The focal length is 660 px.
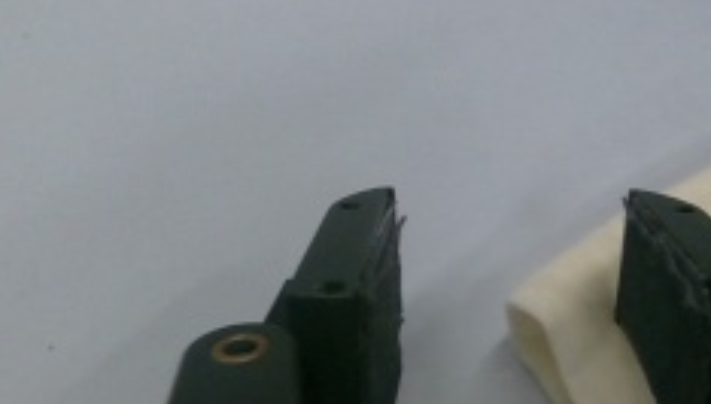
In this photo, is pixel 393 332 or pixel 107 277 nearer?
pixel 393 332

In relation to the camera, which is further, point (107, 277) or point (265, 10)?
point (265, 10)

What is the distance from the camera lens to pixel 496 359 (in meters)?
0.122

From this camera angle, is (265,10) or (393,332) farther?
(265,10)

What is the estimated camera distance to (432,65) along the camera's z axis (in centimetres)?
16.4

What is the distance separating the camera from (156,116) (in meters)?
0.157

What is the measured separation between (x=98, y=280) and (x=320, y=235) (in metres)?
0.061

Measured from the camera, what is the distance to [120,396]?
0.123 metres

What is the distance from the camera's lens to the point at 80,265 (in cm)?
13.8

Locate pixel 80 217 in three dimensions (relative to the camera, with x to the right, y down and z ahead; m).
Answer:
(-0.054, 0.004, 0.144)

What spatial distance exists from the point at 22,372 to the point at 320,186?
6.5cm

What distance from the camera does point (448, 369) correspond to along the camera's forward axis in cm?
12.2

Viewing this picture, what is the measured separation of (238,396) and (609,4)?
15.1cm

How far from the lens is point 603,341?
4.09 inches

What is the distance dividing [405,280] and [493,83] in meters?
0.057

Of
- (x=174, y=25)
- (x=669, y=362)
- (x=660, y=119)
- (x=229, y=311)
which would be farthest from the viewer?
(x=174, y=25)

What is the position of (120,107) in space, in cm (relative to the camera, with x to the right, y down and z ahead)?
(-5.1, -2.0, 16.0)

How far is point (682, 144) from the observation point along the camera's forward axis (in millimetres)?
147

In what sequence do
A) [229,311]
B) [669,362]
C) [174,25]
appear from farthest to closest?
[174,25], [229,311], [669,362]

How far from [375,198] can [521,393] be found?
0.047m

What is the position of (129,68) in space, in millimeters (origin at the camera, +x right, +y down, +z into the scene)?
(-51, -30, 166)

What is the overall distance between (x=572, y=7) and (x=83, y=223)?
12.8 centimetres

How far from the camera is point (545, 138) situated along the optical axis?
150 millimetres
